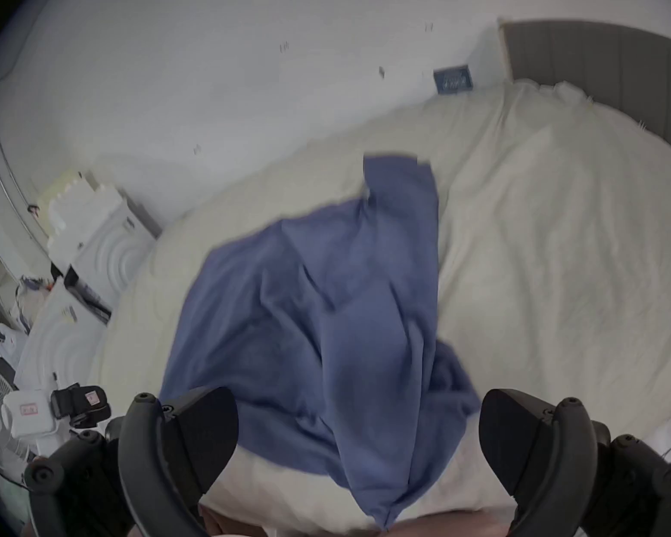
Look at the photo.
the spot at (552,254) range from camera	20.5 cm
the spot at (266,347) z-depth	29.9 cm
deeper of the spot at (426,322) and the spot at (517,140)	the spot at (517,140)
